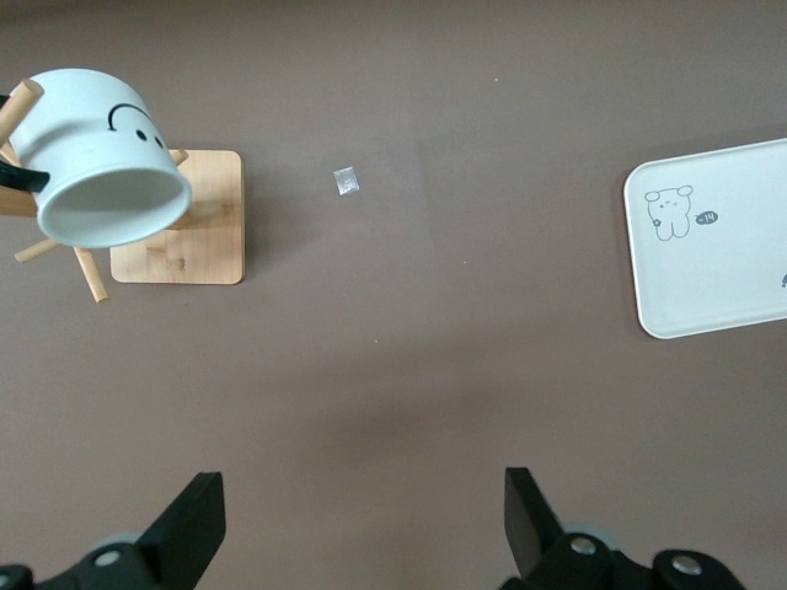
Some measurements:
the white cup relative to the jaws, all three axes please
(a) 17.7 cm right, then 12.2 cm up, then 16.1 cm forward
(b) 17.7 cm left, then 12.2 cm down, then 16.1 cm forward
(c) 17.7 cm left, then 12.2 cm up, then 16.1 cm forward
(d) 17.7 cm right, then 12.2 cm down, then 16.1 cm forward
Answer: c
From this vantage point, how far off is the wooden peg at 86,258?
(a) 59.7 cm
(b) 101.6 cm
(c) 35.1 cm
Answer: c
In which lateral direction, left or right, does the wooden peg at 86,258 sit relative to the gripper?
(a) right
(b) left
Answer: b
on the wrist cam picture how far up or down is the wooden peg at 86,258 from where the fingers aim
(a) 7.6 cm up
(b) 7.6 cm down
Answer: a
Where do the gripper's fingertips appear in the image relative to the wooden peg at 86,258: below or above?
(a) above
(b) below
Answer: b
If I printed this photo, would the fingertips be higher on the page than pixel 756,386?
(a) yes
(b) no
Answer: b
